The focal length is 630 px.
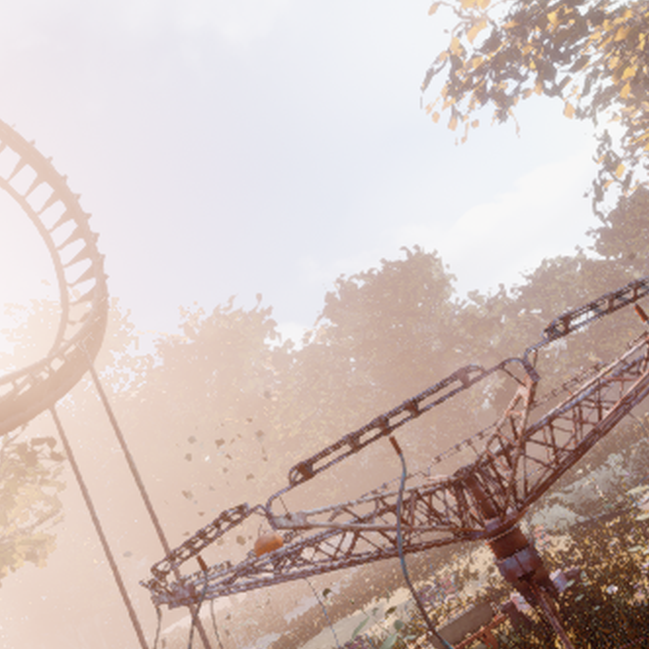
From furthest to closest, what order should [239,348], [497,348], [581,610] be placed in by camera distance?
[239,348]
[497,348]
[581,610]

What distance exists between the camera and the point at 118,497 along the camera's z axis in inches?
2574

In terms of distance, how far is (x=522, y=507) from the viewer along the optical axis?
8.89 metres

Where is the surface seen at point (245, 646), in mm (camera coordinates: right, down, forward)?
(-5338, 21677, 41021)

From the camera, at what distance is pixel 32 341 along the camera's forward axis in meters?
68.6

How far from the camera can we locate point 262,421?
68838mm

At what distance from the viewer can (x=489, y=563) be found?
21.4 m

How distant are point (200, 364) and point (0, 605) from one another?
40339 mm

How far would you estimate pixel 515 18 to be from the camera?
1271 inches

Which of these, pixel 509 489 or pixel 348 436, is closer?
pixel 348 436

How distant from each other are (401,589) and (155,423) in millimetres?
45516

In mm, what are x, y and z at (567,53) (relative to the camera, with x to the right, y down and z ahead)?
(11763, -13006, 31028)

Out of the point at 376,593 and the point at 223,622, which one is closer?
the point at 376,593

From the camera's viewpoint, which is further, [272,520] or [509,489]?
[509,489]

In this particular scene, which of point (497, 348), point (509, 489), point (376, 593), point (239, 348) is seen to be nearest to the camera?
point (509, 489)

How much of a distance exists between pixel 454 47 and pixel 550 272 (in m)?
47.0

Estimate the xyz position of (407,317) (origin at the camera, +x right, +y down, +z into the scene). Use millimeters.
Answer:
(8897, -514, 67639)

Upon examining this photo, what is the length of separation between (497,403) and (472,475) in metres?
43.6

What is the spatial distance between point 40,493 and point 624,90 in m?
37.7

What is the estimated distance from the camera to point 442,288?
6794 centimetres

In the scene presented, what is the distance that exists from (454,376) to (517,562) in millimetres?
5073

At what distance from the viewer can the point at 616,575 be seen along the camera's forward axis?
12050mm

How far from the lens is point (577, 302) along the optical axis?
233ft
